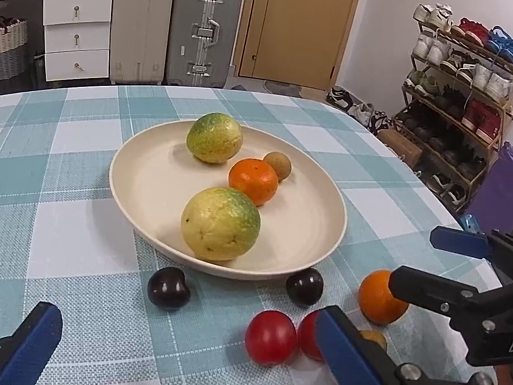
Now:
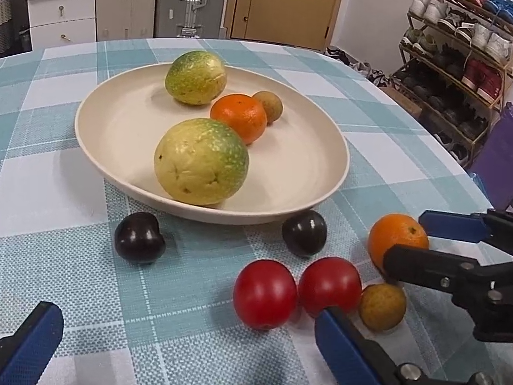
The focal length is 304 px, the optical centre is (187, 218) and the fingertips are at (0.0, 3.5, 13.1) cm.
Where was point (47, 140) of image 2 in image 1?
[78, 188]
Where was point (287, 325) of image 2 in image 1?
[288, 363]
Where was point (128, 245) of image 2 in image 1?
[160, 294]
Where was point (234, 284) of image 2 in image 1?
[245, 329]
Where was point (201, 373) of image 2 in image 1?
out of view
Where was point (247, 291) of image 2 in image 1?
[256, 335]
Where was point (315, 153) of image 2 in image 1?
[317, 214]
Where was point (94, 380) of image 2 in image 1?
out of view
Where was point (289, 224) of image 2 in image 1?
[292, 280]
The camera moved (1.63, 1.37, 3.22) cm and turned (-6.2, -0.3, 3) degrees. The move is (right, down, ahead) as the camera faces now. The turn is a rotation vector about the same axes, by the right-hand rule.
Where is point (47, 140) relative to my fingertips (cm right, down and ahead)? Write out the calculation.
Same point in image 1: (78, 188)
Lens distortion: too large to triangulate
Depth by eye ~ 22.2 cm
Right of the camera ~ -11.3 cm
Down from the camera ~ -6.2 cm
Offset = (right, down, depth) - fingertips = (-11.3, -6.2, 22.2) - (0.0, 3.5, 13.1) = (-11.3, -9.7, 9.1) cm
Between the fingers? no
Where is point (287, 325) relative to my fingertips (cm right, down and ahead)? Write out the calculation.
Same point in image 1: (288, 363)
Lens distortion: too large to triangulate
Depth by eye ~ 14.5 cm
Right of the camera ~ 5.2 cm
Down from the camera ~ 5.6 cm
Offset = (right, down, depth) - fingertips = (5.2, 5.6, 14.5) - (0.0, 3.5, 13.1) = (5.2, 2.1, 1.4) cm
Between the fingers? no
